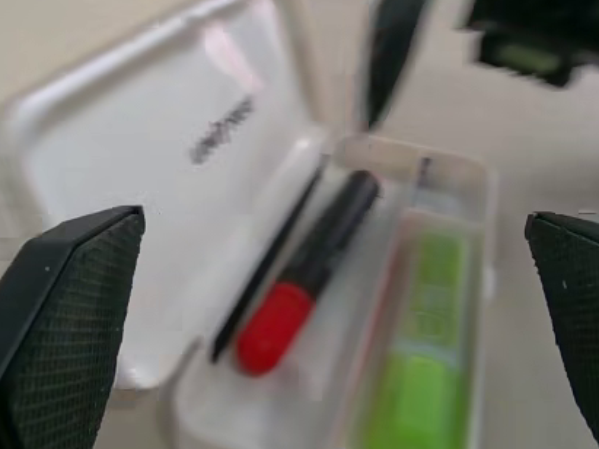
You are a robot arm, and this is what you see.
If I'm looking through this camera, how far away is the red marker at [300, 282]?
Depth: 8.8 inches.
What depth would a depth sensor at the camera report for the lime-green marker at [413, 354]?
Estimated at 8.1 inches.
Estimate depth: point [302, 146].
Roughly 12.1 inches from the viewpoint.
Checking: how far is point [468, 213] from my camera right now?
Point [468, 213] sits about 11.2 inches away.
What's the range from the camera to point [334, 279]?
That's 9.5 inches.
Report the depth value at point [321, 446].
The camera is 7.0 inches from point [321, 446].
